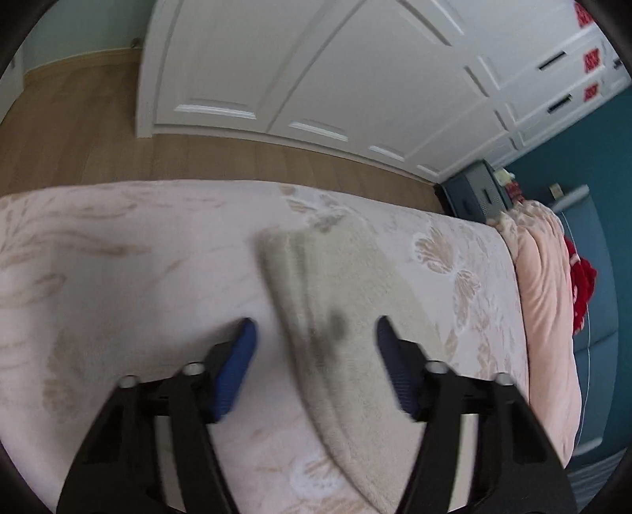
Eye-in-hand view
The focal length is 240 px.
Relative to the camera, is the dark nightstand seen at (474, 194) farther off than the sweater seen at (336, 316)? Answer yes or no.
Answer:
Yes.
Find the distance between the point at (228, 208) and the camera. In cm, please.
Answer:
The depth is 14.2 cm.
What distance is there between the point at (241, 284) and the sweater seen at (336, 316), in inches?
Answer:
My estimate is 2.4 in.
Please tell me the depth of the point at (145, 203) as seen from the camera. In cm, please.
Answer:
The point at (145, 203) sits about 11.3 cm away.
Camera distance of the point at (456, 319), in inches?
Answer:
9.3 in or so.
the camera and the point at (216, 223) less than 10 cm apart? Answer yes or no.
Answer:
No.
